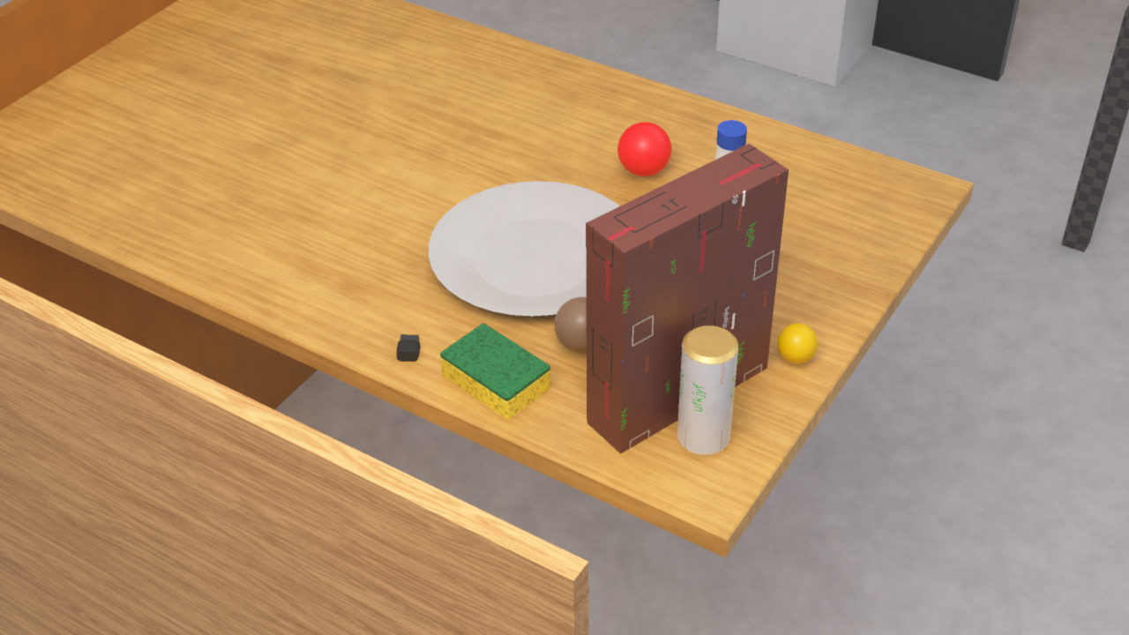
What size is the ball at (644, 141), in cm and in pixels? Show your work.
Physical size ≈ 6.5 cm
Endpoints: (644, 122), (644, 175)
Apparent size = 175 - 122 = 53 px
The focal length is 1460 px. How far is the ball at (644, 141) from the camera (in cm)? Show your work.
Depth = focal length · physical size / apparent size = 1460 · 6.5 / 53 = 179.1 cm
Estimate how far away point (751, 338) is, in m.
1.493
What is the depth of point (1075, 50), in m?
3.648
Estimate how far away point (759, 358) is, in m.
1.525
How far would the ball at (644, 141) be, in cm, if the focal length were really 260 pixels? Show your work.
Depth = focal length · physical size / apparent size = 260 · 6.5 / 53 = 31.9 cm
